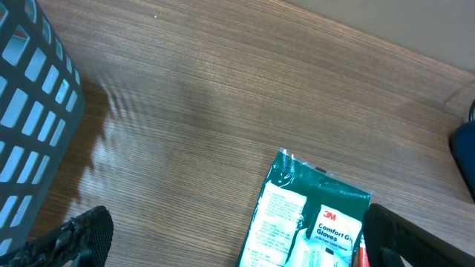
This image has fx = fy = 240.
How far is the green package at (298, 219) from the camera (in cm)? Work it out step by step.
Real size ≈ 13.3 cm
Endpoints: (256, 206), (359, 240)
Apparent size = √((359 − 256)² + (240 − 206)²) = 108 px
Distance from the camera = focal length × real size / apparent size = 240 × 13.3 / 108 = 29.6 cm
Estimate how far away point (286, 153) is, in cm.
31.8
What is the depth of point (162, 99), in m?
0.314
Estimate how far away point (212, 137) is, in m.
0.310
